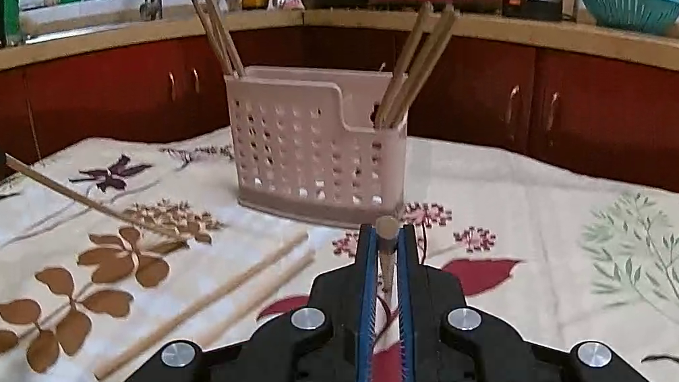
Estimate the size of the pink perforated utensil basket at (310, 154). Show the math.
Real span ~ 16.0 cm
Edge pixels: (311, 222), (317, 69)
Span in the image = sqrt((317 - 311)**2 + (222 - 69)**2) = 153 px
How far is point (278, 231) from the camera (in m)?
0.400
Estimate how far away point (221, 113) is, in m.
1.039
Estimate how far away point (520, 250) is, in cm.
37.0
